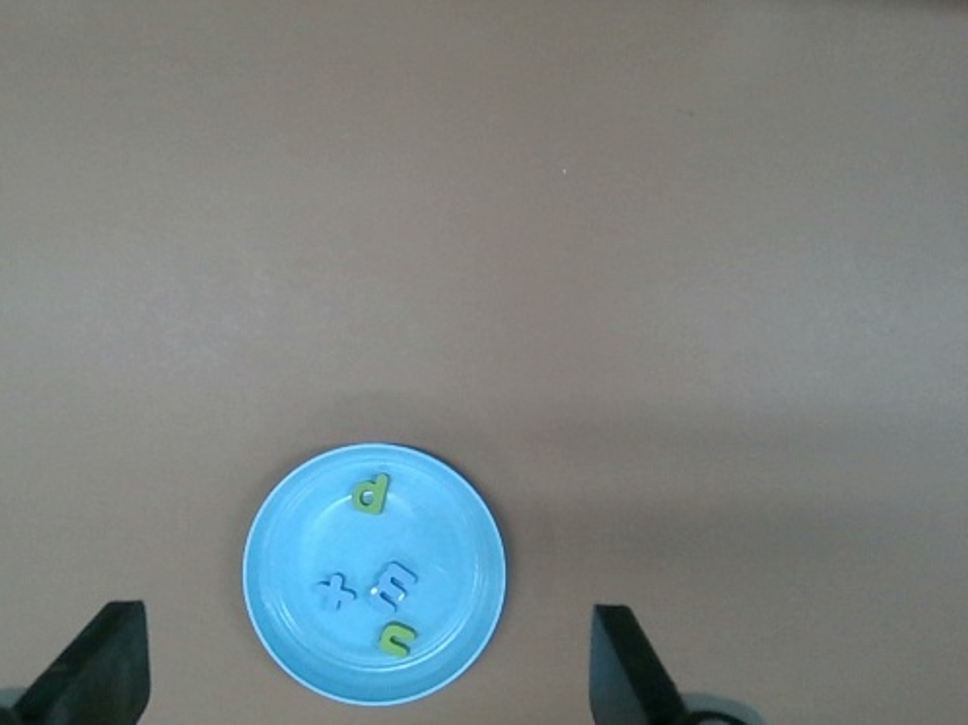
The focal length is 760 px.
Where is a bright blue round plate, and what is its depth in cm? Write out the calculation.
Position in the image: (374, 566)
Opposite edges: (243, 574), (504, 574)
Size in pixels = 504 - 243 = 261 px
Real size: about 19.9 cm
Distance = focal length * real size / size in pixels = 760 * 19.9 / 261 = 57.9 cm
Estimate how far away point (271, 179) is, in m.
0.602
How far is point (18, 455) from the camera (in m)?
0.600
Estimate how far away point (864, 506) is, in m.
0.593
